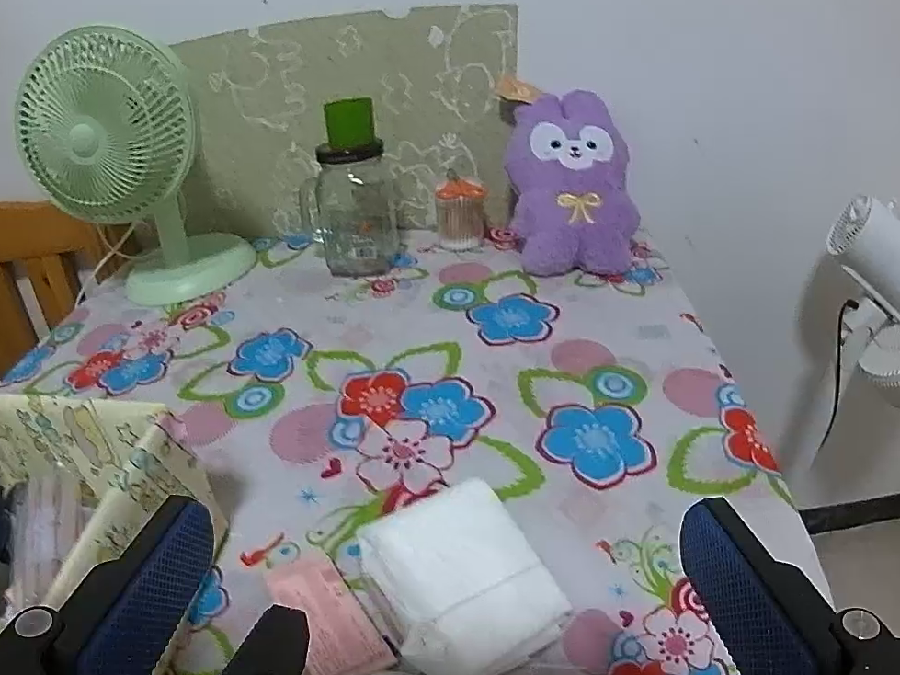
If I'm looking into the lens and want the green desk fan at x=108, y=142 moved next to the pink packet at x=329, y=619, do I move it to my right or left? Answer: left
Does a leftward nudge carry the pale yellow fabric box at x=84, y=445 away from the centre or toward the centre of the image? Answer: away from the centre
If a tape measure were stretched from the purple plush bunny at x=569, y=189 to the pink packet at x=329, y=619, which way would it unroll in the image, right or left? Answer: left
Scanning the photo from top to bottom, which of the pink packet at x=329, y=619 or the green lid at x=350, y=124 would you reach last? Answer: the pink packet
Suppose the purple plush bunny at x=569, y=189 is pushed on its left side, camera view. Does it slide toward the green desk fan at x=108, y=142? Answer: no
Would the pink packet at x=329, y=619 lead if the green desk fan at x=108, y=142 and the pink packet at x=329, y=619 got reeled in toward the camera together? Answer: yes
